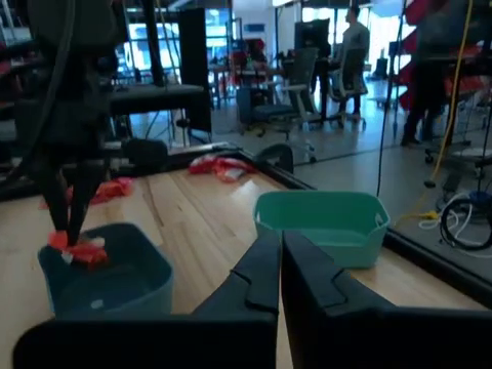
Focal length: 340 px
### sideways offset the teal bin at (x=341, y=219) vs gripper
From here, 5.1 inches to the right.

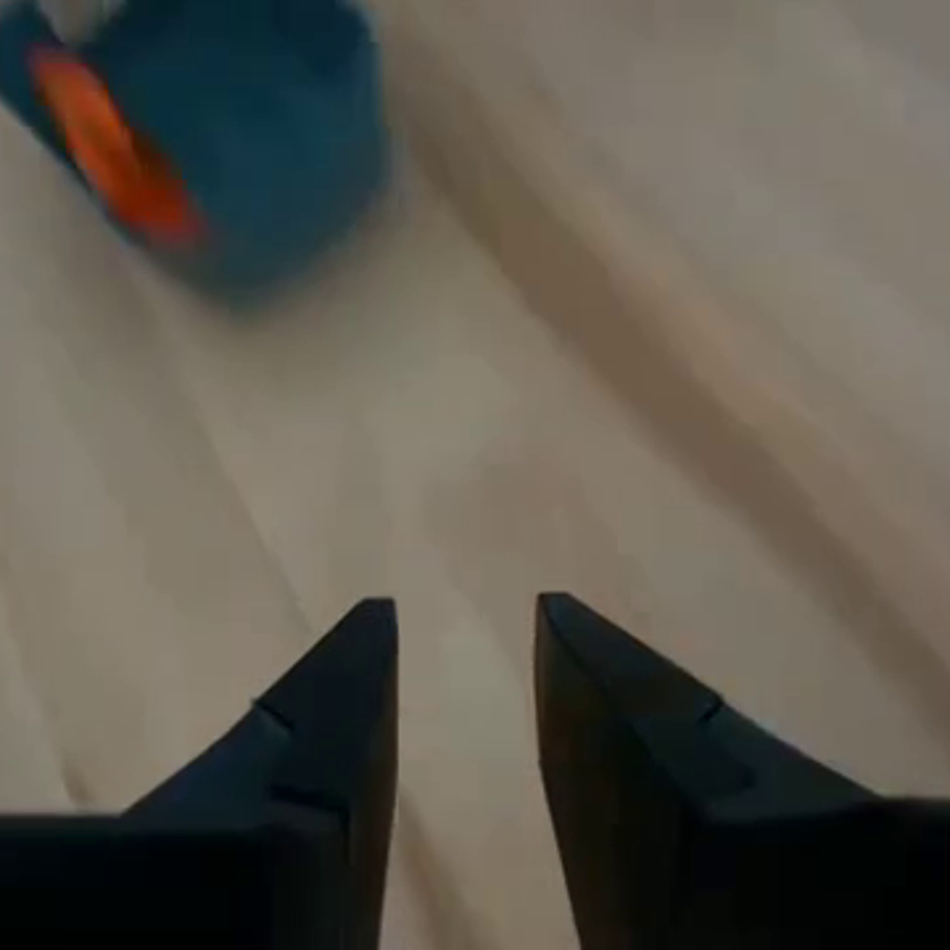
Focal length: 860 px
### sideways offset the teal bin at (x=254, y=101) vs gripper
From here, 2.0 inches to the left.

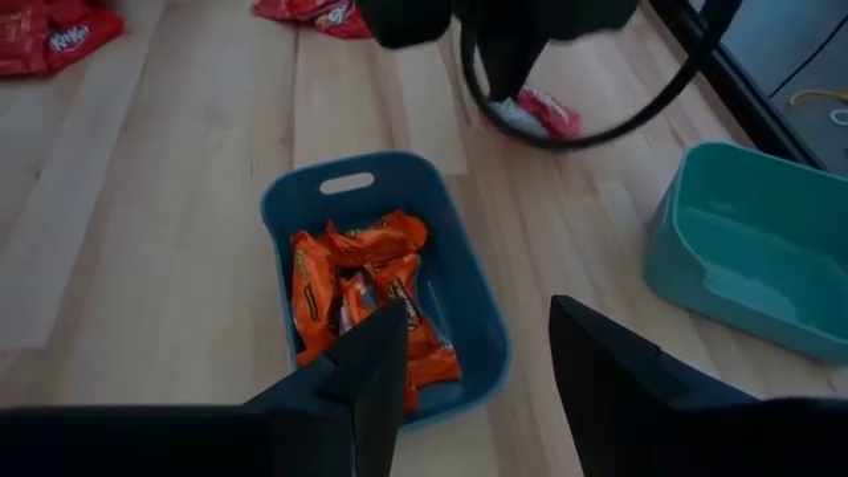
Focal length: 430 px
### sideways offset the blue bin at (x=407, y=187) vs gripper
From here, 0.9 inches to the left.

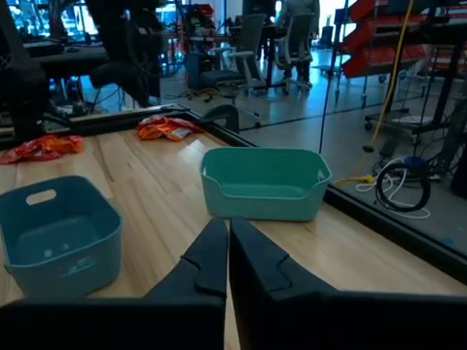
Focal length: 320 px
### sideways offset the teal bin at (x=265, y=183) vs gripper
From here, 3.9 inches to the right.

